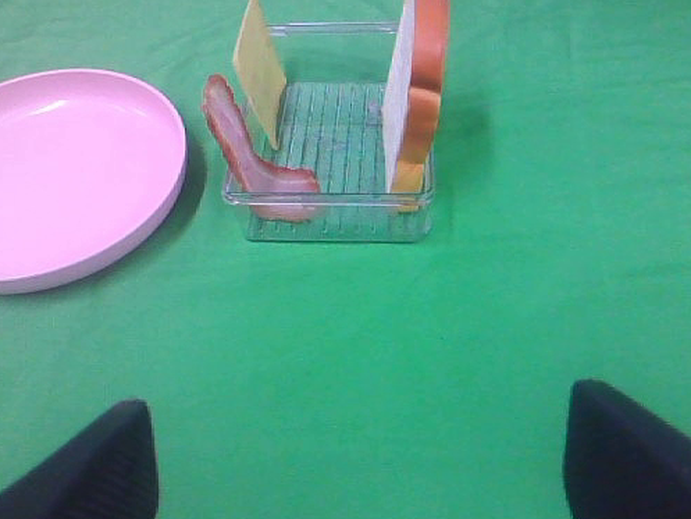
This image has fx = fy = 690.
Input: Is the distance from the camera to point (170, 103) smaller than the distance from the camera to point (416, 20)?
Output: no
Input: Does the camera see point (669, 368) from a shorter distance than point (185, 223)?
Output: yes
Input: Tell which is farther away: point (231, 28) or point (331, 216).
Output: point (231, 28)
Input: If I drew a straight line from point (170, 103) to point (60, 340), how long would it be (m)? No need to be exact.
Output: 0.19
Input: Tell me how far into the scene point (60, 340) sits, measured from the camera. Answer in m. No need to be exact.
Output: 0.42
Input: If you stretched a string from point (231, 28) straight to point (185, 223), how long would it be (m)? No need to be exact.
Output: 0.24
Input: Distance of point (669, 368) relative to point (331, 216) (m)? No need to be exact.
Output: 0.22
